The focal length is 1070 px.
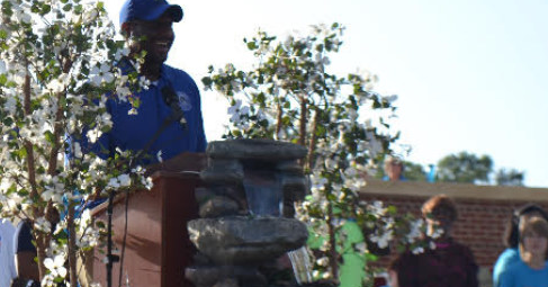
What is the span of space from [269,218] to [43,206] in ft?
3.01

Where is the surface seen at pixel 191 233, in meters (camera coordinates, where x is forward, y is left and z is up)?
(4.17, 0.32, -0.35)

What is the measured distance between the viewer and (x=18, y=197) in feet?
14.1

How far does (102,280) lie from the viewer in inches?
179

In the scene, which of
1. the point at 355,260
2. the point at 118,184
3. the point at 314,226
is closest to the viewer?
the point at 118,184

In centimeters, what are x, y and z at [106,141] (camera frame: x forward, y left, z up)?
(460, 73, 1)

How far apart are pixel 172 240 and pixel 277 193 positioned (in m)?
0.47

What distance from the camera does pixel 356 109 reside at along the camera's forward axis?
23.4 ft

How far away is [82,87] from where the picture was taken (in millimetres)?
4267

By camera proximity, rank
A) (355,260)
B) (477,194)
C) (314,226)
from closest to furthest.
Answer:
(314,226) → (355,260) → (477,194)

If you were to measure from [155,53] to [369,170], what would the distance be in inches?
110

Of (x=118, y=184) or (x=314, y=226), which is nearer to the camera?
(x=118, y=184)

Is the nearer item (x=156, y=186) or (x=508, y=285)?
(x=156, y=186)

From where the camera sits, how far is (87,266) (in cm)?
457

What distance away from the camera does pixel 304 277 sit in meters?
4.55

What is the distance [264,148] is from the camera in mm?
4375

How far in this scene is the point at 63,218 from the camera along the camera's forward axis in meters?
4.31

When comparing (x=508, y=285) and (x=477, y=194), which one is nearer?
(x=508, y=285)

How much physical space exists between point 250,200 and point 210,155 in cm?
24

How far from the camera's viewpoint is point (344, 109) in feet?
23.3

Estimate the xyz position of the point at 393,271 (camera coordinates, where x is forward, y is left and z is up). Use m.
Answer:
(8.16, -0.90, -0.97)

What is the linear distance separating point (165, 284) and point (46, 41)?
1097 millimetres

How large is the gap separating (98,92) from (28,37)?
1.22 feet
